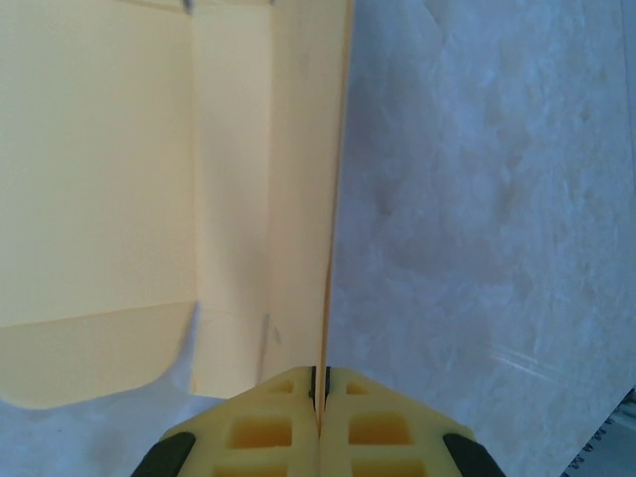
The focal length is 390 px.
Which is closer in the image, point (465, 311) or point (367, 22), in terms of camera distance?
point (367, 22)

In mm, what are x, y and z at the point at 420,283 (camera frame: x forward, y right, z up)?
(291, 76, -31)

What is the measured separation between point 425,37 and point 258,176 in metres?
0.16

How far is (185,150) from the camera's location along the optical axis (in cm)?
19.0

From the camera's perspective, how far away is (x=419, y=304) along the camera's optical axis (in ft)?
0.96

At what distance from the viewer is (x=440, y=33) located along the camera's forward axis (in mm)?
272

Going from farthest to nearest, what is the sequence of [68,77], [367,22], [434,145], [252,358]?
1. [434,145]
2. [367,22]
3. [252,358]
4. [68,77]

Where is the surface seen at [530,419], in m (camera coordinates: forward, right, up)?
(0.390, 0.214, -0.179)

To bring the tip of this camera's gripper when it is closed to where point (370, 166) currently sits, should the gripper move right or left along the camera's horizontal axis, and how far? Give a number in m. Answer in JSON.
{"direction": "right", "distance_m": 0.033}

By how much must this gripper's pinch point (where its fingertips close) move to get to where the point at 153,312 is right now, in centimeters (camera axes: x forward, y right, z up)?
(10.2, -8.3, 0.0)

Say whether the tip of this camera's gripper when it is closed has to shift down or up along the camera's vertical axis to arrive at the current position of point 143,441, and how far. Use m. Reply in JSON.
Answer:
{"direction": "down", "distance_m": 0.070}

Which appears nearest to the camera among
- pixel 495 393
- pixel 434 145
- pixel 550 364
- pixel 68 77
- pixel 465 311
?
pixel 68 77

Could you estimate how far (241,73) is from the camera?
19.7 cm

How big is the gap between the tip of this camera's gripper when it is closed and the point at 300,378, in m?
0.01

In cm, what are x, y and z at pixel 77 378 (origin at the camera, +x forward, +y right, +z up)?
(18.2, -11.4, -6.4)

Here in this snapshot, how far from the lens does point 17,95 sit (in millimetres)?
154

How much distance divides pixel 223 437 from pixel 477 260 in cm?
29.6

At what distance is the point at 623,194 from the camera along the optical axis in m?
0.43

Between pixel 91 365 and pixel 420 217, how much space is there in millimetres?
221

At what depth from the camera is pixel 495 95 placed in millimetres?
307

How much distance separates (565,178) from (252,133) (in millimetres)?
317

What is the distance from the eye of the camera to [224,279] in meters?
0.21

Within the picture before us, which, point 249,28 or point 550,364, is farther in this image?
point 550,364

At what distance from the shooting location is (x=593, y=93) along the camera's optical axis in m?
0.38

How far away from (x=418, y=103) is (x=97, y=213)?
0.692 ft

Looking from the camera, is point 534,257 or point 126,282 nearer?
point 126,282

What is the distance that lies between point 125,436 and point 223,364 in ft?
0.19
